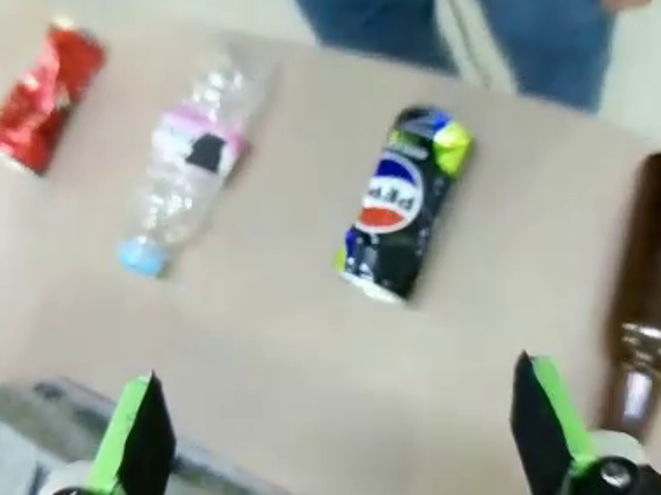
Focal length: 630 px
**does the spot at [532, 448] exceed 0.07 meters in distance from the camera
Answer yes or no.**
Yes

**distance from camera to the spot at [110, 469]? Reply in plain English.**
The spot at [110, 469] is at a depth of 0.107 meters.

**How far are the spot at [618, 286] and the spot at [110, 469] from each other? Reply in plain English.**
In the real scene, the spot at [618, 286] and the spot at [110, 469] are separated by 0.294 meters, point to point.

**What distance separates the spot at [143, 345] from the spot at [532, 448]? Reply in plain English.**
The Euclidean distance from the spot at [143, 345] to the spot at [532, 448] measures 0.347 meters.

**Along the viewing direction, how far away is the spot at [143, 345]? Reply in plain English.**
The z-distance from the camera to the spot at [143, 345] is 0.425 meters.

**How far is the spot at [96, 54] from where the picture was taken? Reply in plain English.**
From the lens, the spot at [96, 54] is about 0.500 meters away.

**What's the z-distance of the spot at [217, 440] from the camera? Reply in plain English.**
The distance between the lens and the spot at [217, 440] is 0.394 meters.

